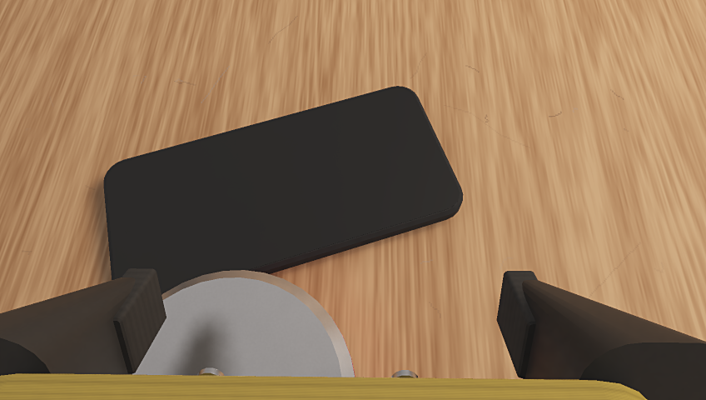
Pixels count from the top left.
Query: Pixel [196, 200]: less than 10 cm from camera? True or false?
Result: False.
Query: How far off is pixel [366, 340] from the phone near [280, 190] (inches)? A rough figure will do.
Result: 3 in.
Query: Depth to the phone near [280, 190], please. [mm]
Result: 212 mm.
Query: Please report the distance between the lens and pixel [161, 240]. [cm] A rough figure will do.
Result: 20 cm.
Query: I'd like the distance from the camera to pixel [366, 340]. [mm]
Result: 190 mm.
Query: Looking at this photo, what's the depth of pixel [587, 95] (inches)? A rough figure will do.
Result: 9 in.
